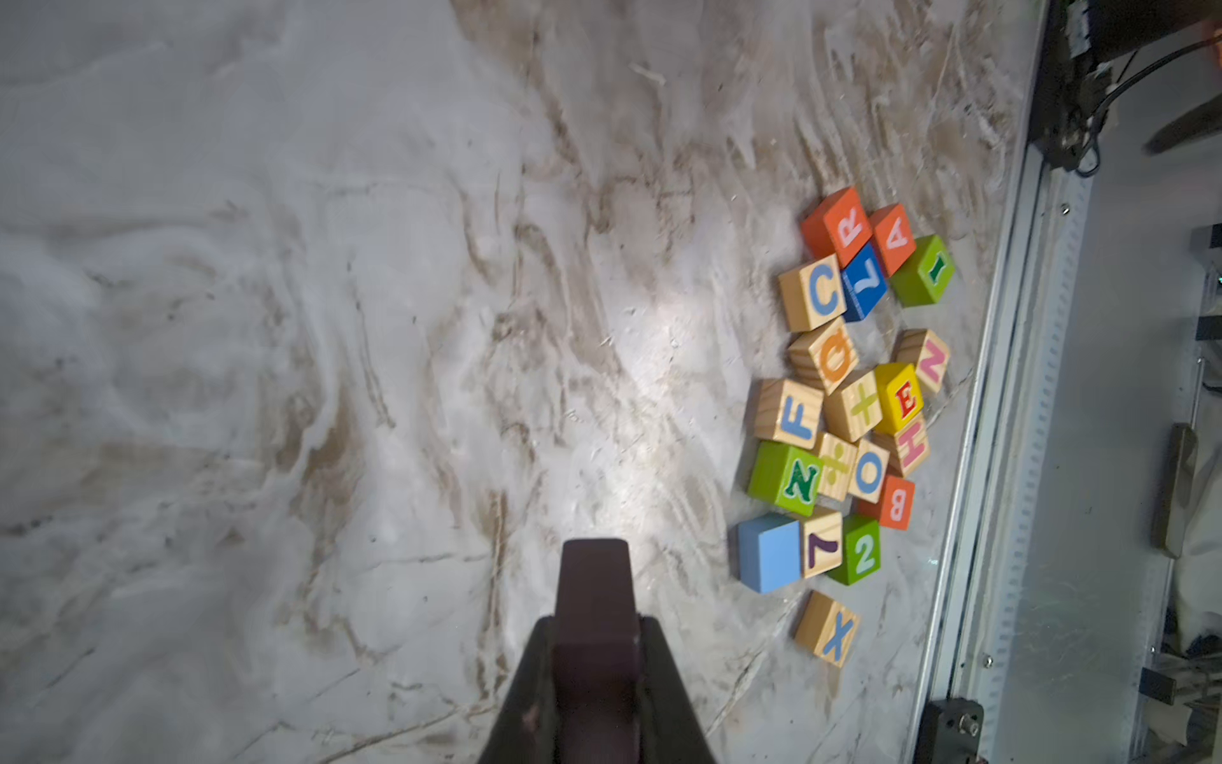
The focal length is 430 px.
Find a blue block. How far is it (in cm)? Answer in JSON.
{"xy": [770, 537], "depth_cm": 21.5}
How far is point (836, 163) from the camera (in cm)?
24.3
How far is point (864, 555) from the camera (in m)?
0.249
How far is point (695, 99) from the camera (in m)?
0.199
